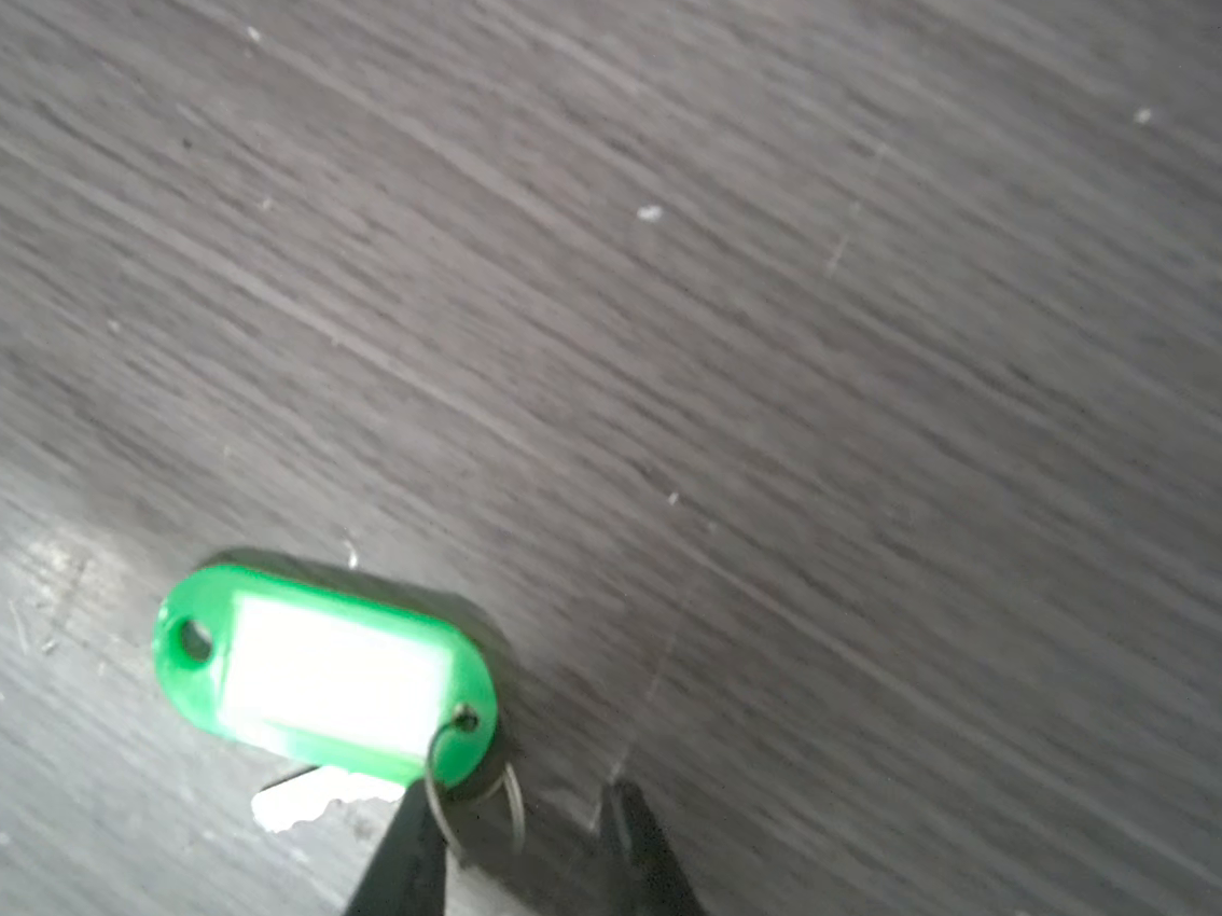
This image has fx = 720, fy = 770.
[INFO] the small oblong green plastic tag located at (331, 678) observed depth (cm): 9.7
[INFO] the small oblong green plastic tag located at (331, 678) width estimate (cm): 2.2
[INFO] est. length of the small oblong green plastic tag located at (331, 678) (cm): 4.9
